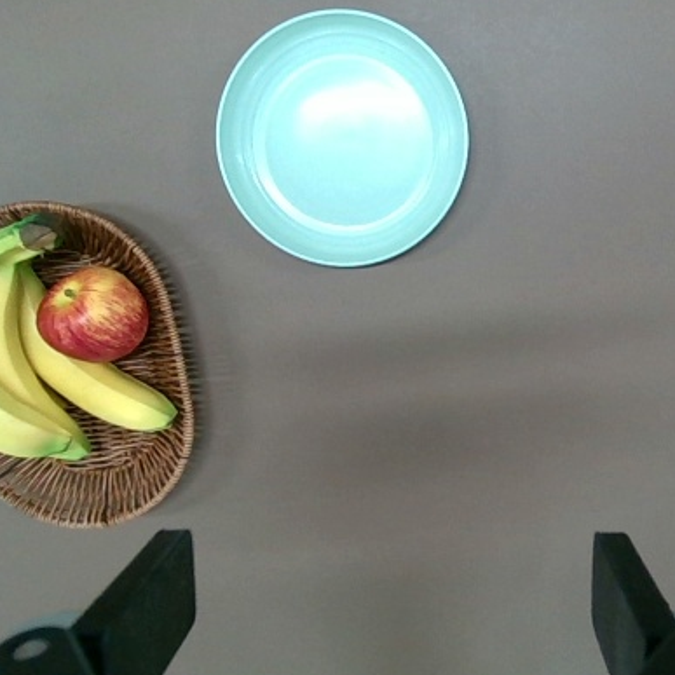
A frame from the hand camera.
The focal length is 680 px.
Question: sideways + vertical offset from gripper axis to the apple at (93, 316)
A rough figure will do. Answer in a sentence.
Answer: For the TCP to aim directly at the apple at (93, 316), the required in-plane correction is 25 centimetres left and 1 centimetre up.

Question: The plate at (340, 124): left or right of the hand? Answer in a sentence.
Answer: Horizontally, the plate at (340, 124) is offset from the gripper to the left.

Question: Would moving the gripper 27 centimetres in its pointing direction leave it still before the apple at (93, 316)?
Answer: yes

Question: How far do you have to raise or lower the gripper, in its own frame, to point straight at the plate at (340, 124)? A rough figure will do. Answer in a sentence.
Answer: In gripper coordinates, the vertical delta from the gripper's pointing axis to the plate at (340, 124) is 16 centimetres up.

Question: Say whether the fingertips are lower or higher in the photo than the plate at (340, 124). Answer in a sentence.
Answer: In the photo, the fingertips appear lower than the plate at (340, 124).

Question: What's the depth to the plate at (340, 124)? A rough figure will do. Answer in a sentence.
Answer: Measured from the camera, the plate at (340, 124) is 54 centimetres away.

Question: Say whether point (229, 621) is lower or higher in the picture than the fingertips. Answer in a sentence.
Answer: Point (229, 621) is lower in the picture.

